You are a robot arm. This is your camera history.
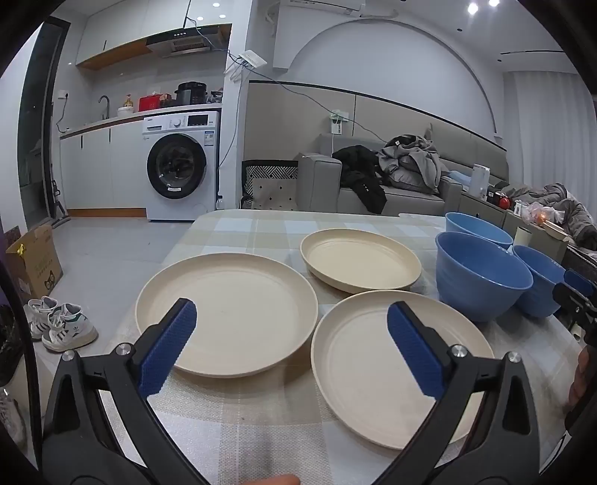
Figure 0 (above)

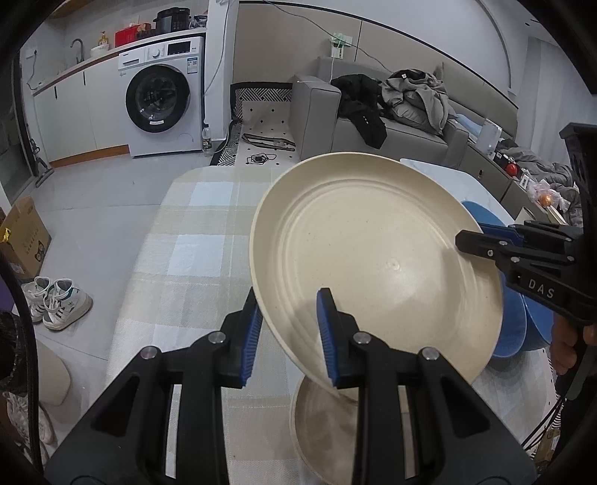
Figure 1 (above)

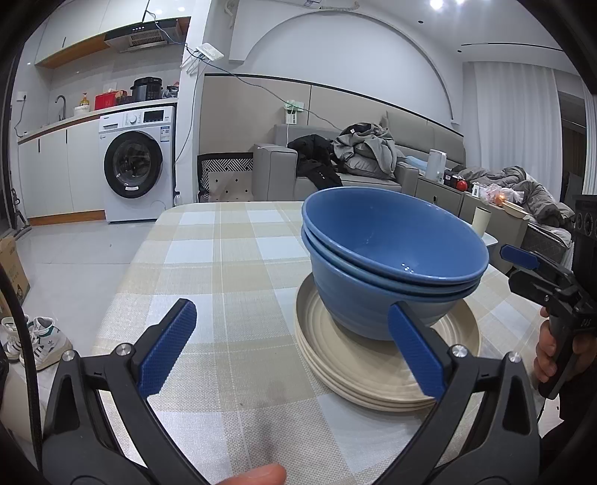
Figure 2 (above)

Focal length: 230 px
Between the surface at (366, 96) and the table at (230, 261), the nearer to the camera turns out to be the table at (230, 261).
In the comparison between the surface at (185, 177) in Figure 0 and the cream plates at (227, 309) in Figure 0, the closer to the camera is the cream plates at (227, 309) in Figure 0.
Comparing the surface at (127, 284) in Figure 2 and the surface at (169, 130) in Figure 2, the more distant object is the surface at (169, 130) in Figure 2.
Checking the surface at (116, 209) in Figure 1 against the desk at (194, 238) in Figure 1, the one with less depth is the desk at (194, 238) in Figure 1.
